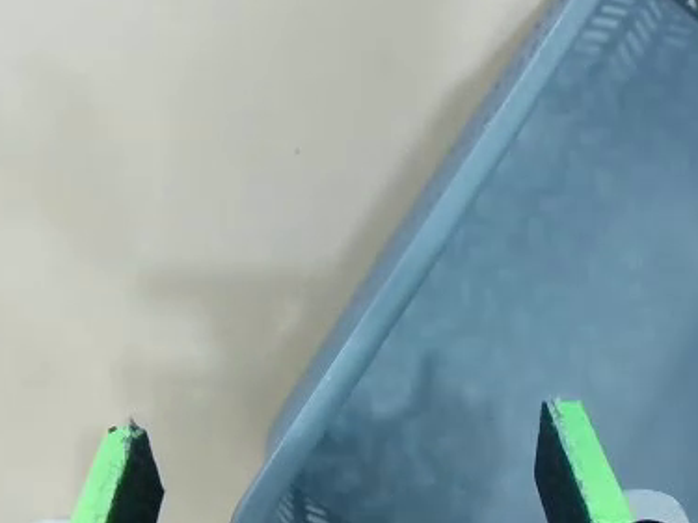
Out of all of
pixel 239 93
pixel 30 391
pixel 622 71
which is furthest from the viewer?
pixel 622 71

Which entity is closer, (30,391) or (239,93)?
(30,391)

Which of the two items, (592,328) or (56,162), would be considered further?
(592,328)

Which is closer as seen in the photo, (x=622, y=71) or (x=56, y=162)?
(x=56, y=162)

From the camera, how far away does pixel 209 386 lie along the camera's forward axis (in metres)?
0.242

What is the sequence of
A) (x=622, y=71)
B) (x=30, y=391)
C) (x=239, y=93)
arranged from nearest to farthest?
1. (x=30, y=391)
2. (x=239, y=93)
3. (x=622, y=71)

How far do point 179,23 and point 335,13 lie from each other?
63 millimetres

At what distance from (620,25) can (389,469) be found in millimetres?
217

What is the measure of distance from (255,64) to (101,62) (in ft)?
0.202

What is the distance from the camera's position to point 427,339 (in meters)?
0.251

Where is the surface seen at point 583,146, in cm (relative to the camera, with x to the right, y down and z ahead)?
(9.7, -4.8, 26.9)

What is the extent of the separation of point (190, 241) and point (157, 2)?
9.9cm

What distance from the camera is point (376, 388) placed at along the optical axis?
0.808ft

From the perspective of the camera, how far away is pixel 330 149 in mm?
257

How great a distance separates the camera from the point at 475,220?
0.258 meters

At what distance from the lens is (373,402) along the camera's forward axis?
0.245 m

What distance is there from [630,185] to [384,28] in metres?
0.122

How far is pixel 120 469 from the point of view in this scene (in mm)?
117

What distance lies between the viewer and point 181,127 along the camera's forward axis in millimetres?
250

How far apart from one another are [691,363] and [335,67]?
7.71 inches

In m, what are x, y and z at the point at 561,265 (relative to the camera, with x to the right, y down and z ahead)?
(0.085, 0.001, 0.262)

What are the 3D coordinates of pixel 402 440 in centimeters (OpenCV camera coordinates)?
(2.0, 6.6, 24.6)

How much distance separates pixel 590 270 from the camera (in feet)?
0.866
